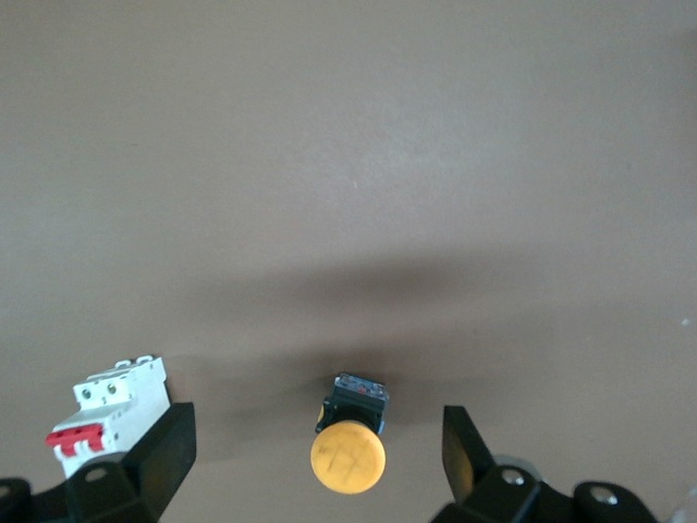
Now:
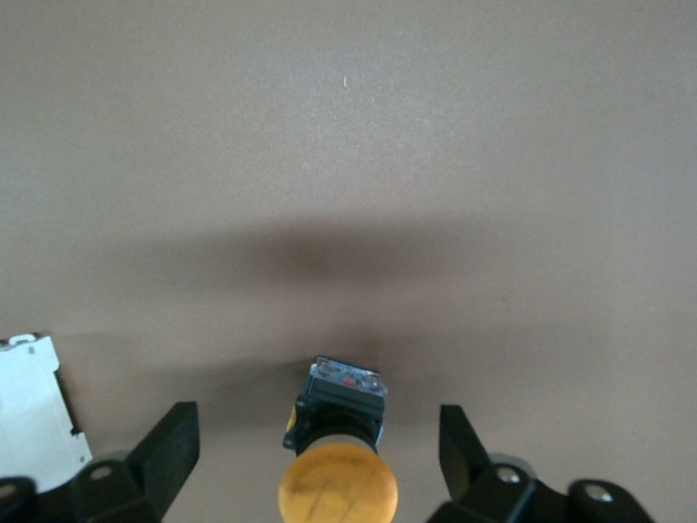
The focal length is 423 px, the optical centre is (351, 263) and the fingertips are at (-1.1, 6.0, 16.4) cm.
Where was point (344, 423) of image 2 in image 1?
[355, 415]
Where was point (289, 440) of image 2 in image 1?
[319, 428]
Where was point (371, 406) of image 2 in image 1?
[377, 406]
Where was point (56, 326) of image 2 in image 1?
[164, 350]
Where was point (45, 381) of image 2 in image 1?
[159, 388]
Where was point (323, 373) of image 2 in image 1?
[344, 384]
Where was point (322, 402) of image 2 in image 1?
[342, 402]
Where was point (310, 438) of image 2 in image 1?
[331, 423]
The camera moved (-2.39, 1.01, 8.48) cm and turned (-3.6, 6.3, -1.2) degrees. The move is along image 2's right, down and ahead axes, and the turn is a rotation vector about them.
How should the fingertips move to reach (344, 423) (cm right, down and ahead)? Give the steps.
Match in image 1: (355, 415)
Lens distortion: small
Without the rotation = (355, 415) rotated by (3.6, -6.3, 1.2) degrees = (306, 386)
Parallax in x = 306 − 344 = -38 px
Pixels from centre = 306 − 351 = -45 px
Depth = (focal length × move right − pixels from centre × move ahead) ÷ parallax = (423 × (-2.39) − (-45) × 8.48) ÷ (-38) = (-1010.97 − (-381.6)) ÷ (-38) = -629.37 ÷ (-38) = 16.6 cm
Right of the camera = (x − centre x) × depth ÷ focal length = (344 − 351) × 16.6 ÷ 423 = -0.3 cm
Down from the camera = (y − centre y) × depth ÷ focal length = (423 − 263) × 16.6 ÷ 423 = 6.3 cm
Offset = (right, down, depth) − fingertips = (-0.3, 6.3, 16.6) − (-1.1, 6.0, 16.4) = (0.8, 0.3, 0.2) cm
Between the fingers? yes
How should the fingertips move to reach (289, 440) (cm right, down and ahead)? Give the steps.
Match in image 1: (319, 428)
Lens distortion: small
Without the rotation = (319, 428) rotated by (3.6, -6.3, 1.2) degrees = (270, 399)
Parallax in y = 399 − 440 = -41 px
Pixels from centre = 399 − 263 = 136 px
Depth = (focal length × move down − pixels from centre × move ahead) ÷ parallax = (423 × 1.01 − 136 × 8.48) ÷ (-41) = (427.23 − 1153.28) ÷ (-41) = -726.05 ÷ (-41) = 17.7 cm
Right of the camera = (x − centre x) × depth ÷ focal length = (289 − 351) × 17.7 ÷ 423 = -2.6 cm
Down from the camera = (y − centre y) × depth ÷ focal length = (440 − 263) × 17.7 ÷ 423 = 7.4 cm
Offset = (right, down, depth) − fingertips = (-2.6, 7.4, 17.7) − (-1.1, 6.0, 16.4) = (-1.5, 1.4, 1.3) cm
Between the fingers? maybe
